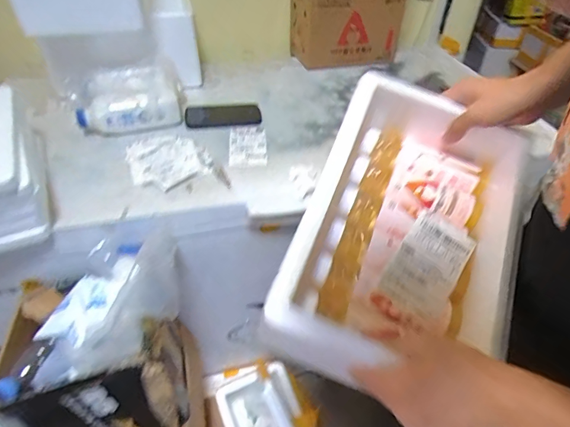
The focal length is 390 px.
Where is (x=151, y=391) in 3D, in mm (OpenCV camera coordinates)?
(-199, 266, 589)

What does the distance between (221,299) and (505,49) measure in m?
1.863

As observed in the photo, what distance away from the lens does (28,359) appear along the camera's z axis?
1.913ft

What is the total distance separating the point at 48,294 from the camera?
664mm

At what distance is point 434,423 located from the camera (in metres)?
0.311

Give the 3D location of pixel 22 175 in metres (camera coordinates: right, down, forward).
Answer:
(-0.356, -0.052, 0.536)

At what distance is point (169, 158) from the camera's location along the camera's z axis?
0.760m

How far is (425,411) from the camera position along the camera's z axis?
1.038ft

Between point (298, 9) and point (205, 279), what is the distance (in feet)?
2.492

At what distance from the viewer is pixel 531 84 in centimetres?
43.2

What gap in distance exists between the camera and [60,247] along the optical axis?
648mm

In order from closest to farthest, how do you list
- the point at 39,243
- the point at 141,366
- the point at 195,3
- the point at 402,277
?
the point at 402,277
the point at 141,366
the point at 39,243
the point at 195,3

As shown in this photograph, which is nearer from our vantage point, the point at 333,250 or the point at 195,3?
the point at 333,250

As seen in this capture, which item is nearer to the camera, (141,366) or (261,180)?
(141,366)

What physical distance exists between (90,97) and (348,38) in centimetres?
65.4

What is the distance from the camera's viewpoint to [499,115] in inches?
18.06

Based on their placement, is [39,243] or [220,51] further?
[220,51]

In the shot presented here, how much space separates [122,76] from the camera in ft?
2.522

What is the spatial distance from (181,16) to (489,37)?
1597 millimetres

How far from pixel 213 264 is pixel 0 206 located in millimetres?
379

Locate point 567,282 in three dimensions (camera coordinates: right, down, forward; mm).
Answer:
(261, 64, 365)

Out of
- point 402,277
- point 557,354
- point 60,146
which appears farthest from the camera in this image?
point 60,146

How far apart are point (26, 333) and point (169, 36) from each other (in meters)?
0.663
